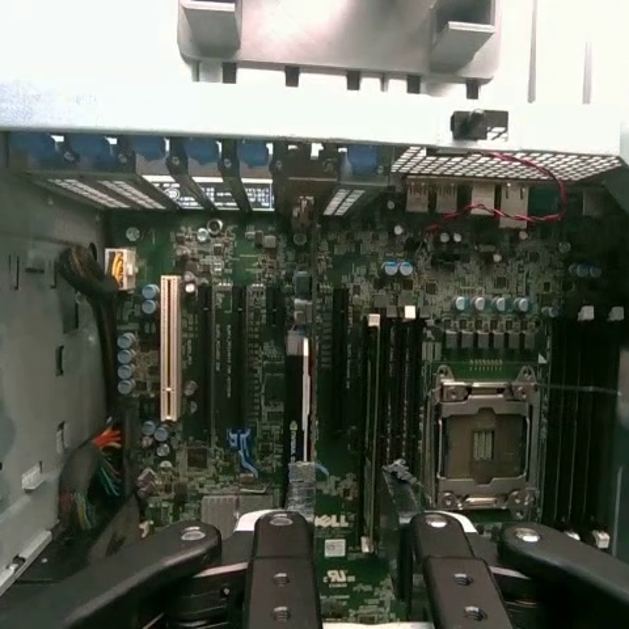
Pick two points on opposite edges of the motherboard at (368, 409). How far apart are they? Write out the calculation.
Physical span: about 26.4 cm
Edge pixels: (130, 421), (548, 400)
Span in pixels = sqrt((548 - 130)^2 + (421 - 400)^2) = 419 px
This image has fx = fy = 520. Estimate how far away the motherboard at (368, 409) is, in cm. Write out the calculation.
Distance = focal length * physical span / span in pixels = 520 * 26.4 / 419 = 32.8 cm
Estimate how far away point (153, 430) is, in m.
0.31
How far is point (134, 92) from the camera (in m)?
0.16
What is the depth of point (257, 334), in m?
0.32
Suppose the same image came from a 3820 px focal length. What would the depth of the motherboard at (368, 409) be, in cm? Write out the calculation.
Distance = focal length * physical span / span in pixels = 3820 * 26.4 / 419 = 240.7 cm
